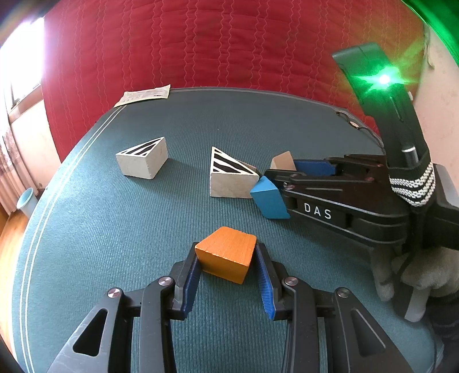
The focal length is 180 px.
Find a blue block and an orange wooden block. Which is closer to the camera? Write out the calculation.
Blue block: at (266, 197), depth ≈ 13.9 cm
Orange wooden block: at (225, 253), depth ≈ 9.2 cm
Depths: 9.2 < 13.9
Closer: orange wooden block
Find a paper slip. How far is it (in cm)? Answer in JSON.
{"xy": [161, 92], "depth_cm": 37.8}
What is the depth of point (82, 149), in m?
0.210
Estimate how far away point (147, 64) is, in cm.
36.4
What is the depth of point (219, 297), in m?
0.109
